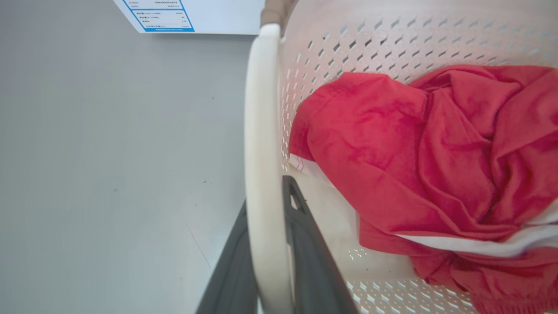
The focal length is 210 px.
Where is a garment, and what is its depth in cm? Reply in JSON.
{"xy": [433, 149], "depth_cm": 16.2}
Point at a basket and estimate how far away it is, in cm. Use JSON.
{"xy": [399, 38], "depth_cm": 15.3}
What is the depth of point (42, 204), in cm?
23.6
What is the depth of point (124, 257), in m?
0.227
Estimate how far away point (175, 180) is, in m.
0.242
